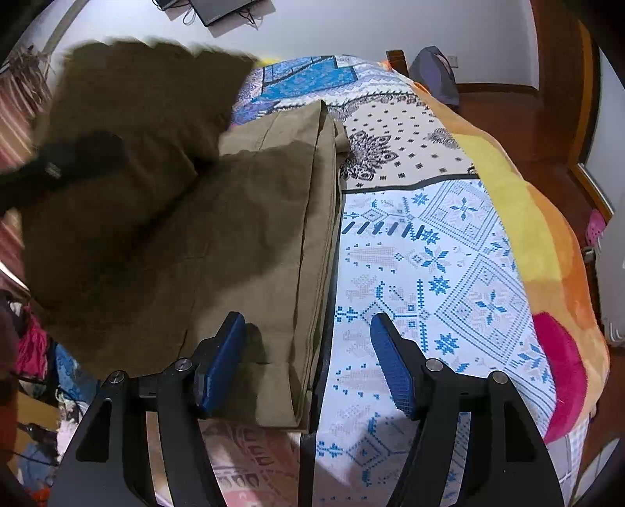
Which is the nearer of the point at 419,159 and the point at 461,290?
the point at 461,290

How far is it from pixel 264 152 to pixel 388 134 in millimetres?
139

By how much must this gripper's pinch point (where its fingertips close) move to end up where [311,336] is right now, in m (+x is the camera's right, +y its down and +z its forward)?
(0.001, 0.000, -0.018)

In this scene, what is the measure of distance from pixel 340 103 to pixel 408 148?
0.174 m

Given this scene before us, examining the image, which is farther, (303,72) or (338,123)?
(303,72)

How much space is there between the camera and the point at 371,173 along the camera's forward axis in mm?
207

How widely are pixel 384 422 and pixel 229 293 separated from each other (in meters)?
0.104

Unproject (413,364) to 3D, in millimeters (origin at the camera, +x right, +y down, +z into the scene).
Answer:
(38, 37, 73)

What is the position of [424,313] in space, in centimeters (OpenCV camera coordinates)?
(6.6, 3.1, 12.1)

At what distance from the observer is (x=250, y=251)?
140mm

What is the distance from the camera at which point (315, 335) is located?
0.112 m

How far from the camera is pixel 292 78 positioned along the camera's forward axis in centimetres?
50.0

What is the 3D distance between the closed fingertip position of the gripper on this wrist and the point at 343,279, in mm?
36

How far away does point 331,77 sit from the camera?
1.326ft

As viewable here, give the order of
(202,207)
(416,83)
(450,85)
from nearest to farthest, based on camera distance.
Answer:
1. (202,207)
2. (416,83)
3. (450,85)

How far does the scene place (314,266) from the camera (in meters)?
0.133

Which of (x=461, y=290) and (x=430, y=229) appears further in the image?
(x=430, y=229)

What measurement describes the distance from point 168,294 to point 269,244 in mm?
71

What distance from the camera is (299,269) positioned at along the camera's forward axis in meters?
0.131

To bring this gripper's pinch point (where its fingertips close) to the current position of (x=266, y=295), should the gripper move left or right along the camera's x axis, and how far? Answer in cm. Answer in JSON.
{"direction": "left", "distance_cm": 2.2}

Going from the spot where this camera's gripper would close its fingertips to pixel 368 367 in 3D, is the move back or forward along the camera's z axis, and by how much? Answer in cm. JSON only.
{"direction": "back", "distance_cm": 1.9}

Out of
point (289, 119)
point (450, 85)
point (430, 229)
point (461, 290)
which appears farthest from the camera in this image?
point (450, 85)

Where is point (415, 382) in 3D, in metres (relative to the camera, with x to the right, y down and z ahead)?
(0.035, 0.040, 0.065)

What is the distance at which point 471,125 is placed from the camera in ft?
0.814

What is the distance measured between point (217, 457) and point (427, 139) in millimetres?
312

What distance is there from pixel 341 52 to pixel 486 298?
63.04 inches

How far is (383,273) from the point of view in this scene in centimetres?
14.2
